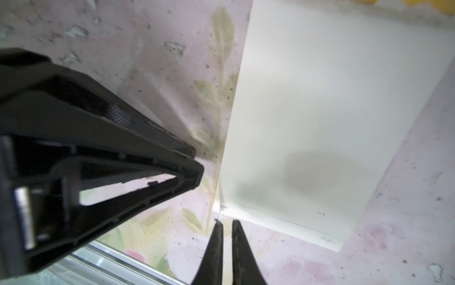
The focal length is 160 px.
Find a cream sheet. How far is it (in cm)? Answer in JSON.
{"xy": [338, 79], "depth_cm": 8.9}
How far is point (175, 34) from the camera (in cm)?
9.7
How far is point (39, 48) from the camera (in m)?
0.116
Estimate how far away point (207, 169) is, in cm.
12.3
